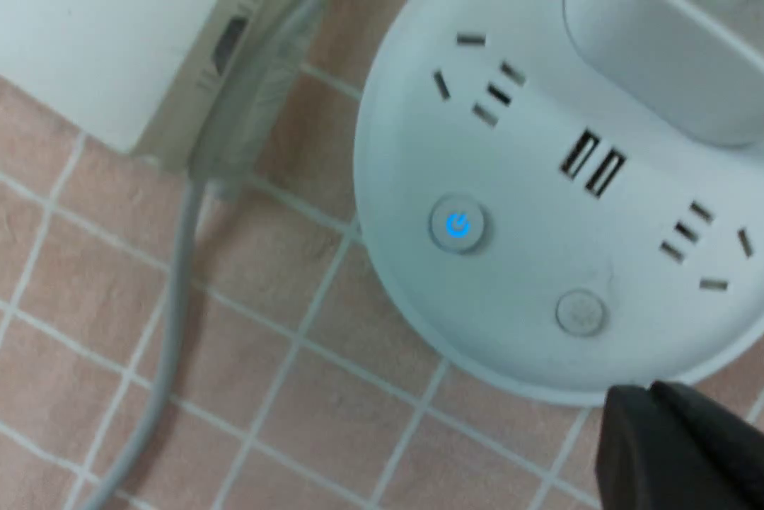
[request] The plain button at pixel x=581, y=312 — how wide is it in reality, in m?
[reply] 0.014 m
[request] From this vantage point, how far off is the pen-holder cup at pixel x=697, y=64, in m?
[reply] 0.133 m
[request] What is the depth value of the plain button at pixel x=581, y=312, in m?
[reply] 0.179 m
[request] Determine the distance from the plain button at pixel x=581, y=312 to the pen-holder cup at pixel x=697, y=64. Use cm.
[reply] 7.2 cm
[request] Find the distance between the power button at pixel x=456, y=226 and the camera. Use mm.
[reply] 179 mm
